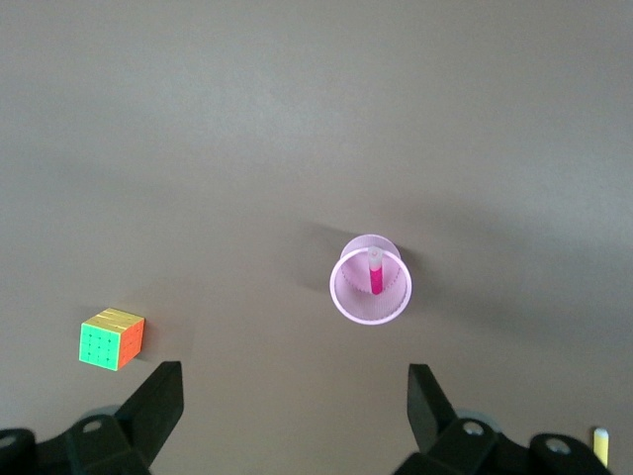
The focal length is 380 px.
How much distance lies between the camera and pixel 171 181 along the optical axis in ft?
1.74

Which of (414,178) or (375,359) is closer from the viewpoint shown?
(414,178)

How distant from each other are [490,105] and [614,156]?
15.9 centimetres

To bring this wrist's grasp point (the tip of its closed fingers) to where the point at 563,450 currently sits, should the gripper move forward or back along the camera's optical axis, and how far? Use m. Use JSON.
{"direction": "back", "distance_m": 0.071}

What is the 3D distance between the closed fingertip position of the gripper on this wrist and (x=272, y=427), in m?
0.48

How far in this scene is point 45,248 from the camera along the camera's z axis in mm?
577

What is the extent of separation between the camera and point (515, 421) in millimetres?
533

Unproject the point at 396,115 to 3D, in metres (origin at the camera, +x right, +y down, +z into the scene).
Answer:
(0.095, -0.157, 0.474)

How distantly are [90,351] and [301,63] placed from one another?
484 mm

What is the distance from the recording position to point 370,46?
1.516 ft

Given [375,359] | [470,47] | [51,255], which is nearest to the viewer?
[470,47]

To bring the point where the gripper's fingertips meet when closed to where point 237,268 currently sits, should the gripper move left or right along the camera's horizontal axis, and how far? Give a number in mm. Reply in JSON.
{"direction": "left", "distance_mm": 105}

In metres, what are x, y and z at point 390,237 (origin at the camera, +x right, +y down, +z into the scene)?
(0.093, -0.006, 0.505)

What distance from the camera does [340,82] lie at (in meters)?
0.47

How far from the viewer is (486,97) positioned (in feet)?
1.50

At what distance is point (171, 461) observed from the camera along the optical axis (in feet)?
2.05

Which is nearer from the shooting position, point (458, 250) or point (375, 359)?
point (458, 250)

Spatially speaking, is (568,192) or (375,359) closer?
(568,192)

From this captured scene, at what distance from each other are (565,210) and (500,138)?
0.396ft

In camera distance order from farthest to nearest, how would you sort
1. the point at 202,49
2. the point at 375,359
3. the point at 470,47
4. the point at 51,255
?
the point at 51,255 > the point at 375,359 > the point at 202,49 > the point at 470,47

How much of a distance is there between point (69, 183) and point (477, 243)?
57.4cm

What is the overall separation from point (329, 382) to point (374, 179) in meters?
0.30

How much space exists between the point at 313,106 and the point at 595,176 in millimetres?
355

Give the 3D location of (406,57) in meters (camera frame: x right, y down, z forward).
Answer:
(0.105, -0.222, 0.460)

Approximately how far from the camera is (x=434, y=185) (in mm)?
485

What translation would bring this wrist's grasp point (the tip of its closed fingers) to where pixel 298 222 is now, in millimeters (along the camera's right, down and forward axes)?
(-18, -89, 354)

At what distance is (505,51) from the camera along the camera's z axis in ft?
1.46
